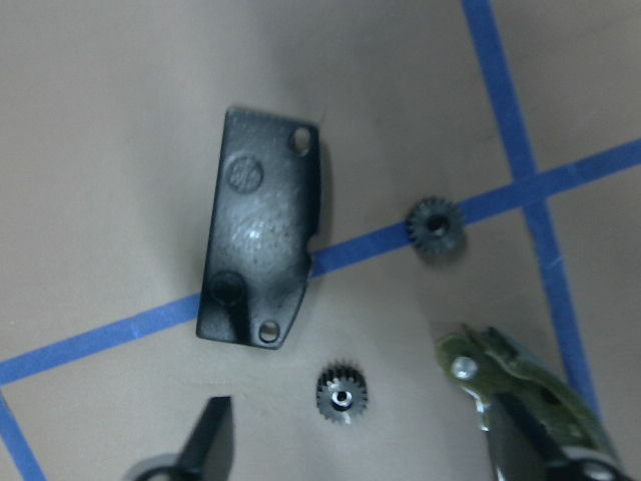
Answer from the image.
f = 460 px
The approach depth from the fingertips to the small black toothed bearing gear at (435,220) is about 2.6 centimetres.
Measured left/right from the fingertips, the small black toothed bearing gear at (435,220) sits 3.0 centimetres to the right.
